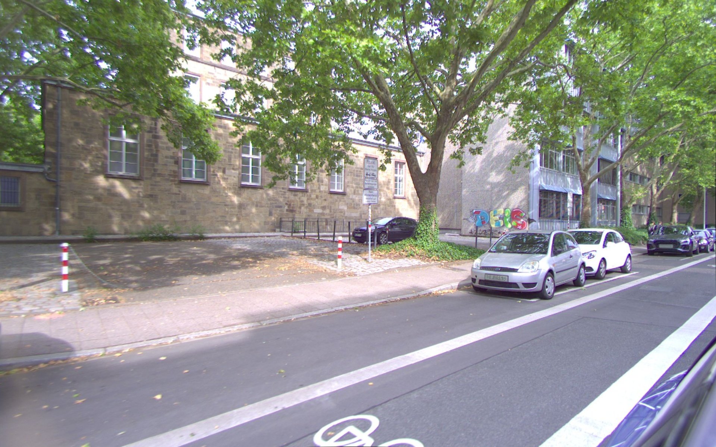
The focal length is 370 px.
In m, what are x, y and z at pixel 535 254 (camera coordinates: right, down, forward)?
(3.91, 0.74, 7.92)

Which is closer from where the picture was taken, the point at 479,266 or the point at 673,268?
the point at 479,266

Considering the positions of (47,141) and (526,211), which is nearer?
(47,141)

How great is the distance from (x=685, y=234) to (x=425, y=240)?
53.4 ft

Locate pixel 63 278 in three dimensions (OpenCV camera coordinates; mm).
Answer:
(-6317, 1236, 8060)

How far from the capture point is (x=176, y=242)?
1804cm

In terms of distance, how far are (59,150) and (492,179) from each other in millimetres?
28258

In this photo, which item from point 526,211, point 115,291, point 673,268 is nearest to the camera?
point 115,291

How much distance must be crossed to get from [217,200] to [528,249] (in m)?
19.1

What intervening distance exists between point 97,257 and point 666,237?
26083 mm

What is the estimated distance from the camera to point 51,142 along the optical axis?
1778 centimetres

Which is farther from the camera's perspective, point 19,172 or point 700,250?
point 700,250

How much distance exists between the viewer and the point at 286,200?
25963 millimetres

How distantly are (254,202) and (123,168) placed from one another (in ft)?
24.8

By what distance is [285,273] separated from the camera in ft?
32.3

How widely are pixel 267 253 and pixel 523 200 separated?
849 inches

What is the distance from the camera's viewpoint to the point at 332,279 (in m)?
9.23

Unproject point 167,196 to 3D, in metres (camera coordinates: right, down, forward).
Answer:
(-10.58, -1.27, 21.08)

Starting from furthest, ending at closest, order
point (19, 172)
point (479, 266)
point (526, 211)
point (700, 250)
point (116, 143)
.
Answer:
point (526, 211) > point (700, 250) > point (116, 143) > point (19, 172) > point (479, 266)

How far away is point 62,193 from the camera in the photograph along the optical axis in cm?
1807

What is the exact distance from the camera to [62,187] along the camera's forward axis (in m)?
18.1

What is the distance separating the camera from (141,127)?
700 inches

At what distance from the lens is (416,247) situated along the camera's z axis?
42.8ft
